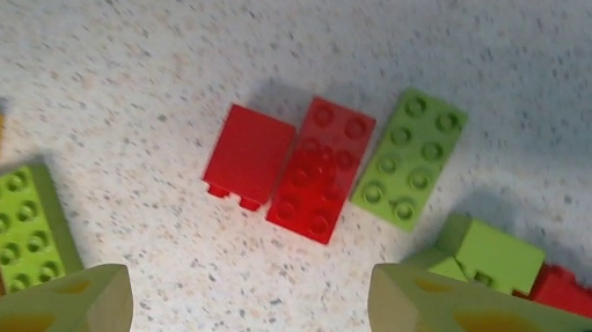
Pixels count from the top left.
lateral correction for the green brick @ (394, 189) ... right
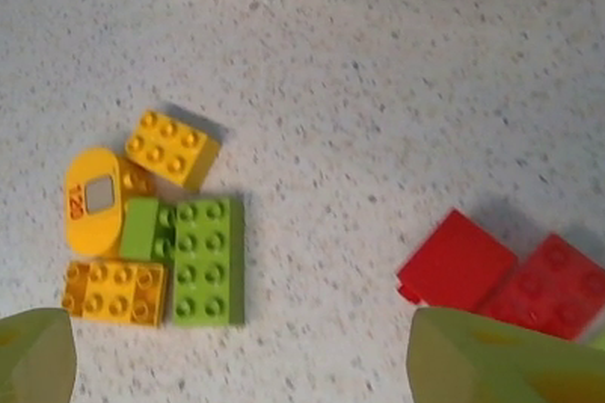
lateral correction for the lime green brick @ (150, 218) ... left
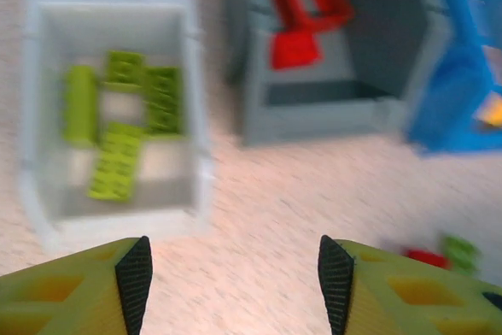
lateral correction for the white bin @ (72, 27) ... left
